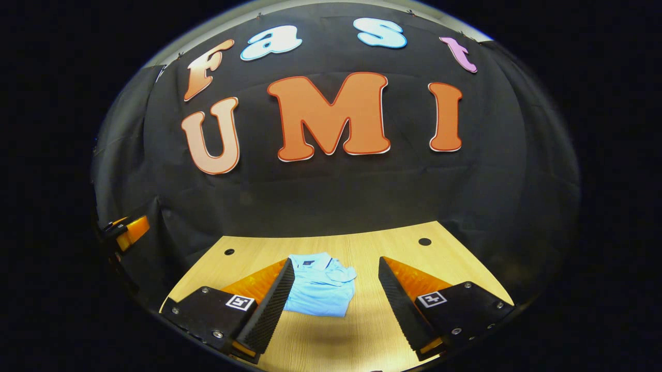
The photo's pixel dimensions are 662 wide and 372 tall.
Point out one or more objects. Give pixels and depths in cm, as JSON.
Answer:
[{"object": "bench", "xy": [393, 247], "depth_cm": 55.4}, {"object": "folded shirt", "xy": [320, 284], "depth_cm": 40.8}]

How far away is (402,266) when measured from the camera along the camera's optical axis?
4.52 inches

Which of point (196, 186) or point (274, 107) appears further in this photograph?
point (196, 186)

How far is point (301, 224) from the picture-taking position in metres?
0.658

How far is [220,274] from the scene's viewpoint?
43.8 centimetres

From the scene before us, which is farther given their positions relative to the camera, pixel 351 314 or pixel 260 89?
pixel 260 89

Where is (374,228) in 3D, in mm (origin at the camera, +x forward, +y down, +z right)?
(674, 186, 180)

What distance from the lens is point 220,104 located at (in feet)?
1.271

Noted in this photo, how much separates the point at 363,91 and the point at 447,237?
2.206 ft

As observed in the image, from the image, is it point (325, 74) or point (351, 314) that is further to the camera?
point (325, 74)

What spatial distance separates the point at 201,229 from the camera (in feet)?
2.137

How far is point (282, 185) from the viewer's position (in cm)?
55.9

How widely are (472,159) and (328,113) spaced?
2.036 ft

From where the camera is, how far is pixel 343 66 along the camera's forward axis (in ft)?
1.172

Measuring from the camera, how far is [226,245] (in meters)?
0.631

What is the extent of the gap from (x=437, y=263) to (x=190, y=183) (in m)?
1.023

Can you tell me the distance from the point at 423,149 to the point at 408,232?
39.0cm

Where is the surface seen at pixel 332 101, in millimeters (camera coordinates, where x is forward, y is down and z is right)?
(416, -292, 1)
